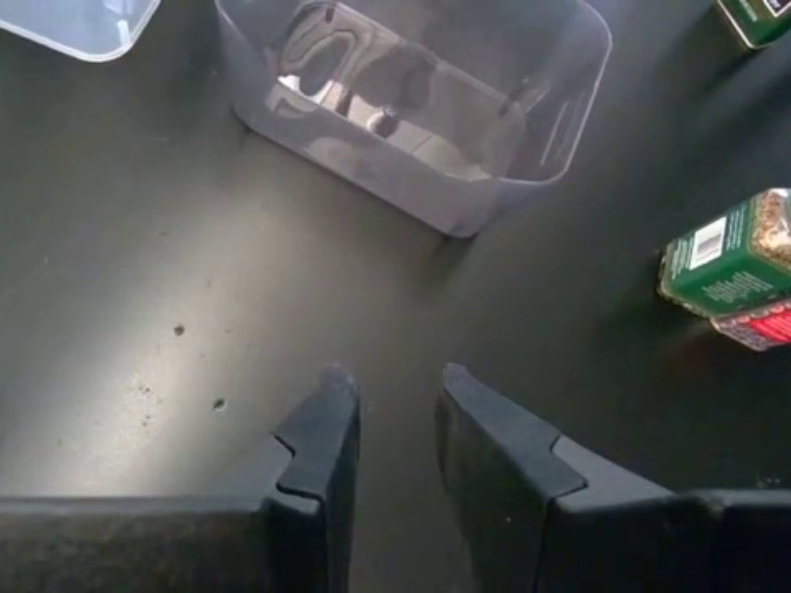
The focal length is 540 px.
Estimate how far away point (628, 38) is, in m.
0.446
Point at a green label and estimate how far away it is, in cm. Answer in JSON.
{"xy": [719, 277], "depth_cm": 32.7}
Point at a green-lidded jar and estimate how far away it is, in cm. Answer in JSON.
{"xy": [762, 252], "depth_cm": 29.6}
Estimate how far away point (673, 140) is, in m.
0.420
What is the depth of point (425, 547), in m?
0.292
